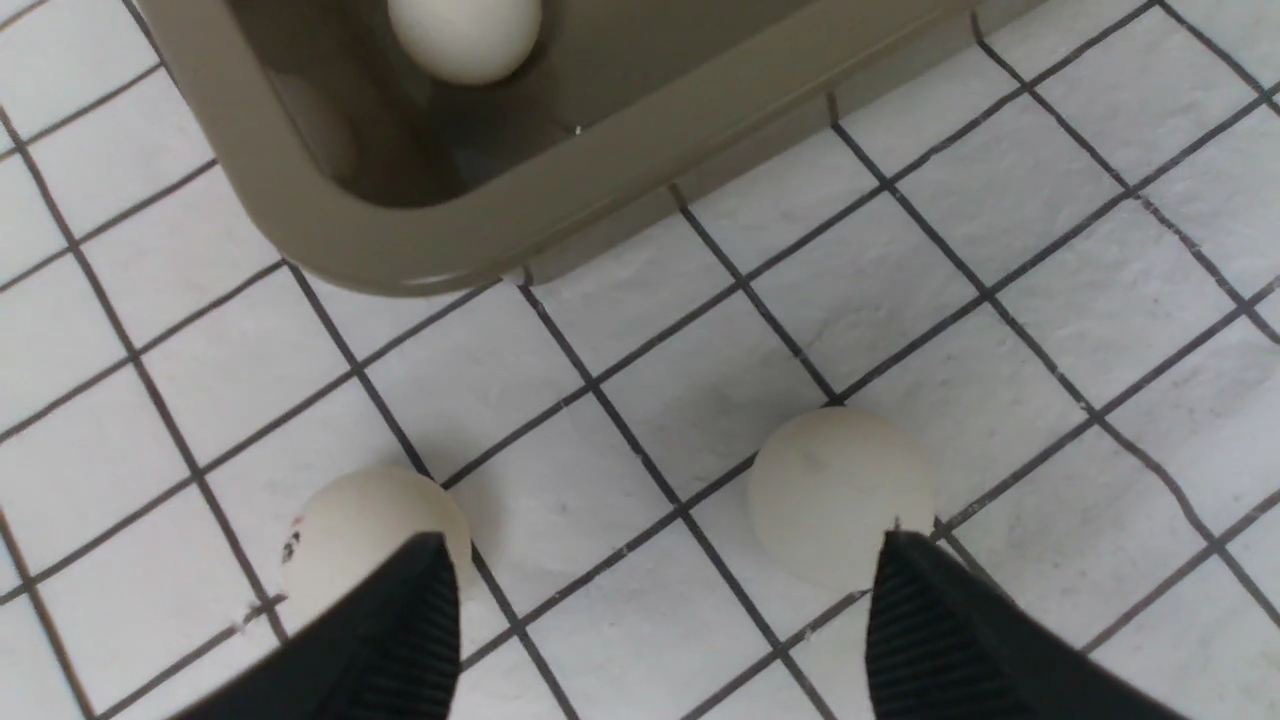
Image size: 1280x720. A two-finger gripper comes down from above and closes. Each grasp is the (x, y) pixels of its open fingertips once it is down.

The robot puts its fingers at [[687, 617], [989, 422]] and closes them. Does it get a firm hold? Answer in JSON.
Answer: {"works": true}

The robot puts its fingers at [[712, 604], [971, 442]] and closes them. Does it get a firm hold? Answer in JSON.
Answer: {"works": true}

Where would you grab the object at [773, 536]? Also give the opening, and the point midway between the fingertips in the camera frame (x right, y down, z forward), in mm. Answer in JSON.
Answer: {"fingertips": [[669, 588], [976, 404]], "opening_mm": 85, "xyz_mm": [43, 29, 211]}

